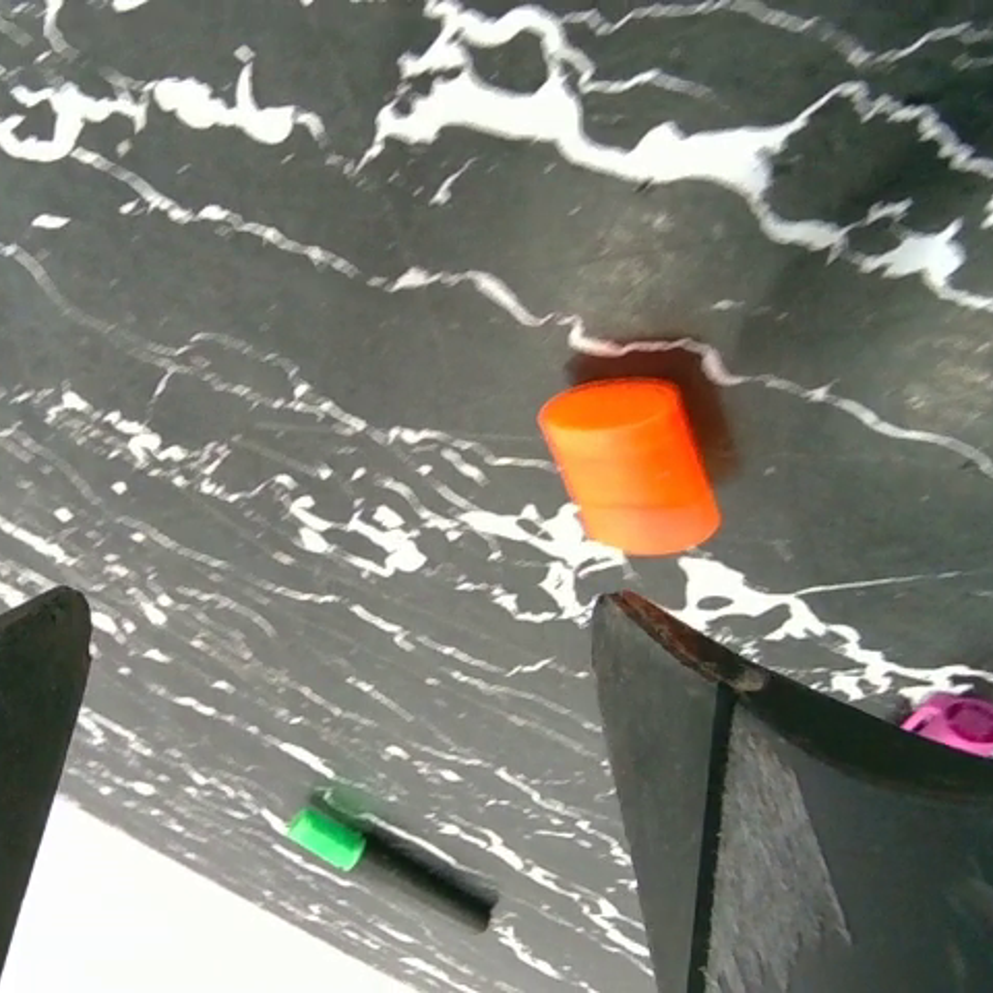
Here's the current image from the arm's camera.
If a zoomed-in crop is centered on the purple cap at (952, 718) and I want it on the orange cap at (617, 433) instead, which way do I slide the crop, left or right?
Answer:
left
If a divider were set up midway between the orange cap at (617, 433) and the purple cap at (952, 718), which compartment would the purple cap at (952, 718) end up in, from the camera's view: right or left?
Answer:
right
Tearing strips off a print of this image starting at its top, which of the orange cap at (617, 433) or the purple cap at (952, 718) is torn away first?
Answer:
the orange cap
